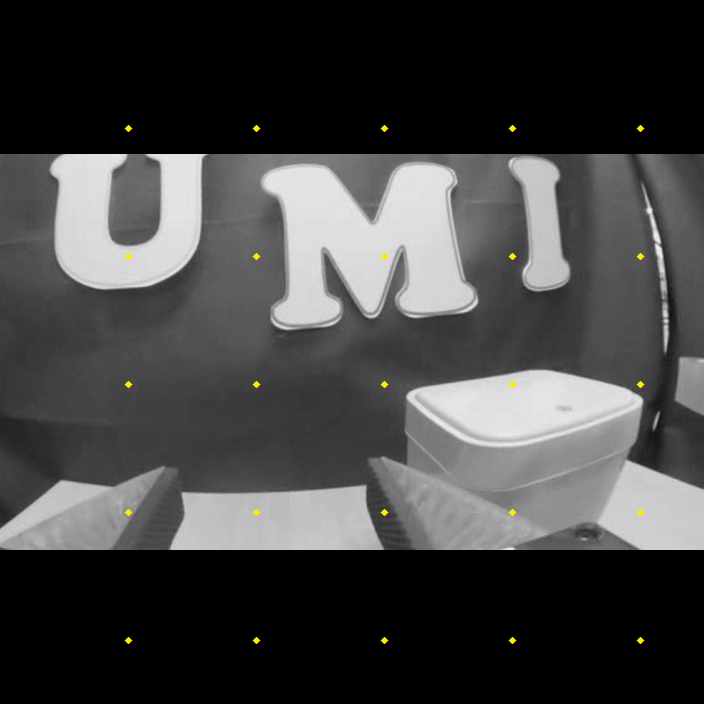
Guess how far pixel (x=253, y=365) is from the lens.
74.1 centimeters
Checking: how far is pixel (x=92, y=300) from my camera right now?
62.9 centimeters
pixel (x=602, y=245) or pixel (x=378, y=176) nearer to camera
pixel (x=378, y=176)
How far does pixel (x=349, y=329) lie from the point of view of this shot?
77.3 centimeters
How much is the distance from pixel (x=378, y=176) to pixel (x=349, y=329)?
35.4 centimeters
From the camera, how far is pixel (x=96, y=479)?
67.4 centimeters
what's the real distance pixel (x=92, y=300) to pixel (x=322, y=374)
47.1 centimeters
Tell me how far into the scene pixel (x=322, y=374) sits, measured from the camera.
78.4 centimeters
